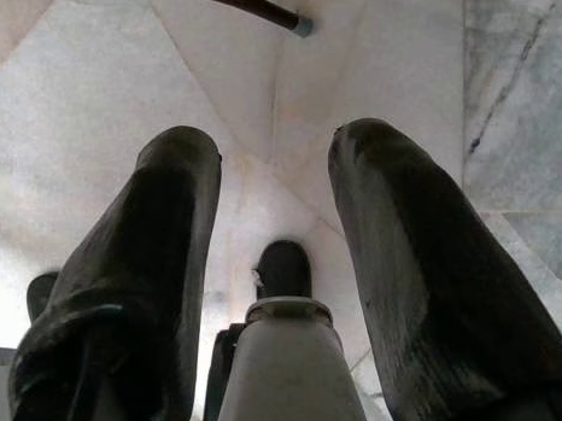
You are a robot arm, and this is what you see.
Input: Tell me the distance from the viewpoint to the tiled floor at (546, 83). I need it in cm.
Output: That's 66.7 centimeters.
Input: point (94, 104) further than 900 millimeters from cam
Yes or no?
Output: No.
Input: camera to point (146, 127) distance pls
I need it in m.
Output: 0.656 meters or so.
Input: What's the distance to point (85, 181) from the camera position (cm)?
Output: Close to 65.8 centimeters.
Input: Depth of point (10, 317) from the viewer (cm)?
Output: About 66.8 centimeters from the camera.
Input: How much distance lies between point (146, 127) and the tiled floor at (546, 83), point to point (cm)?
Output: Approximately 54.9 centimeters.
